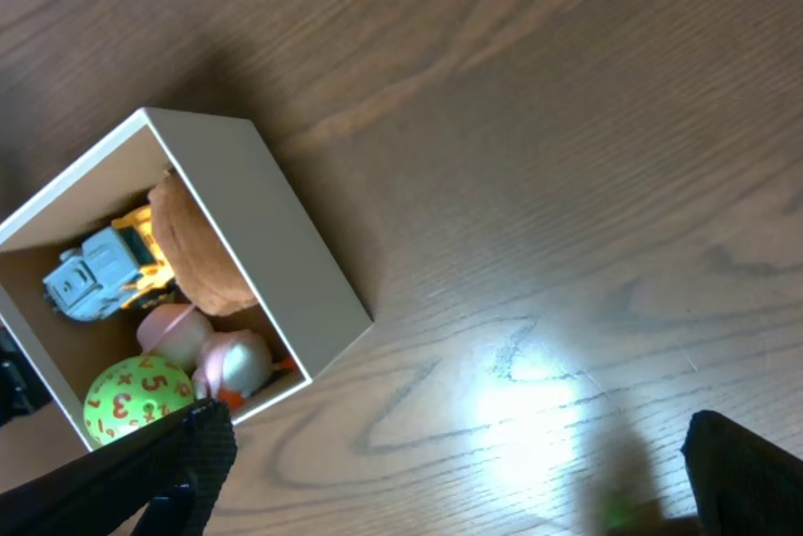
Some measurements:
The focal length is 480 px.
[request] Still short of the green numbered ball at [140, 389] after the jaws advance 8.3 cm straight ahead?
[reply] yes
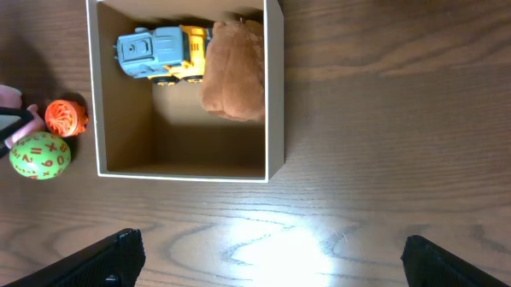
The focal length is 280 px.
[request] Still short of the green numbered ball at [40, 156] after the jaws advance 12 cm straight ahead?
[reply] yes
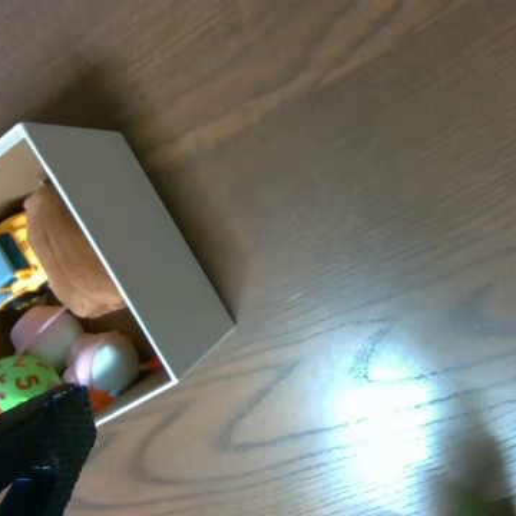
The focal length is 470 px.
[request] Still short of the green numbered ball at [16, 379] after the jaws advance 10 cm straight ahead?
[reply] yes
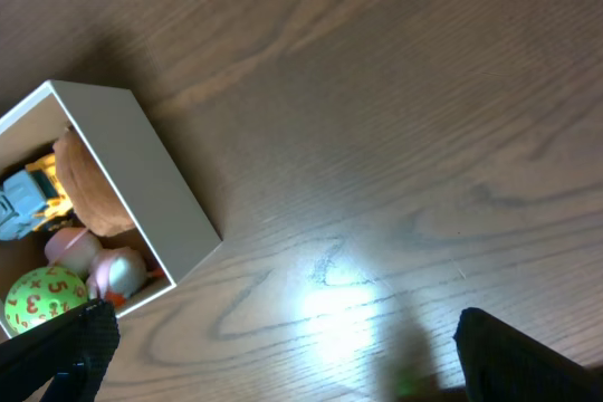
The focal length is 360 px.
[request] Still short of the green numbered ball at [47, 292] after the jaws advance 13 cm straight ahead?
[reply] yes
